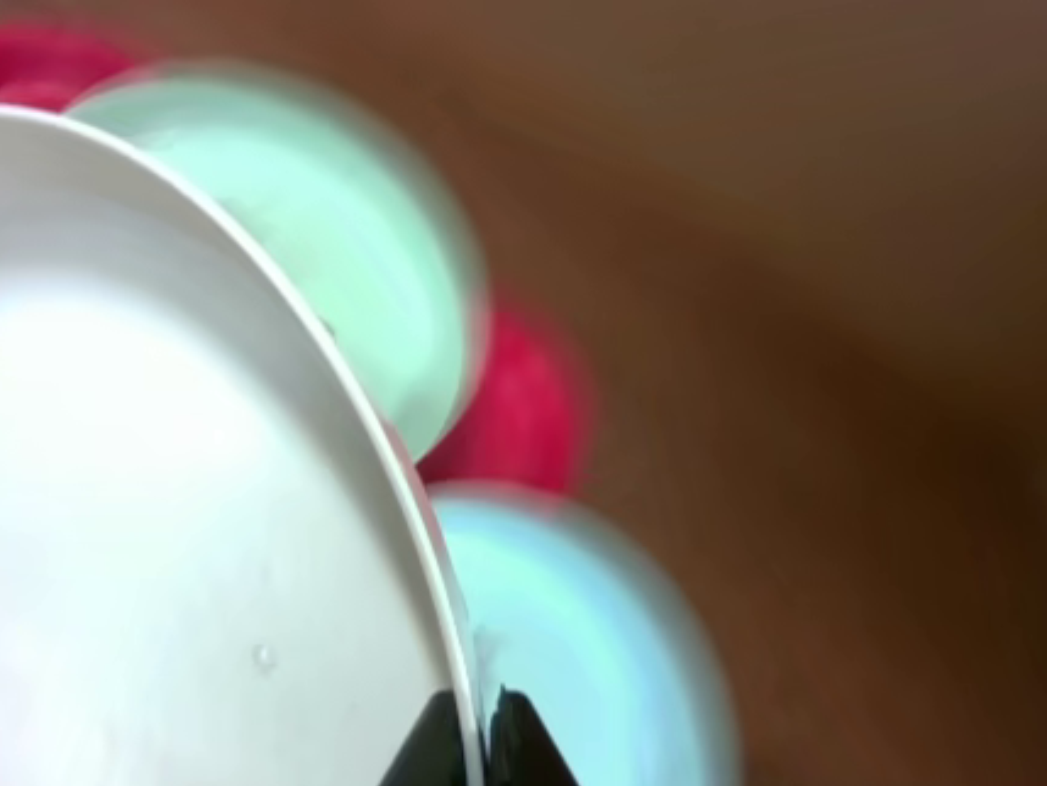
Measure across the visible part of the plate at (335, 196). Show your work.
Actual size ≈ 18.8 cm
Edge pixels: (177, 71), (474, 364)
Size in pixels = sqrt((474 - 177)^2 + (364 - 71)^2) = 417 px
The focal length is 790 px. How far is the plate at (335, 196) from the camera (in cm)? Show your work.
Depth = focal length * actual size / size in pixels = 790 * 18.8 / 417 = 35.6 cm
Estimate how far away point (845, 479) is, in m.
0.508
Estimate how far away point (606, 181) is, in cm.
50.5
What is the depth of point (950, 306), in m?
0.625
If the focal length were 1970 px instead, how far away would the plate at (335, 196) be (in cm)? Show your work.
Depth = focal length * actual size / size in pixels = 1970 * 18.8 / 417 = 88.8 cm
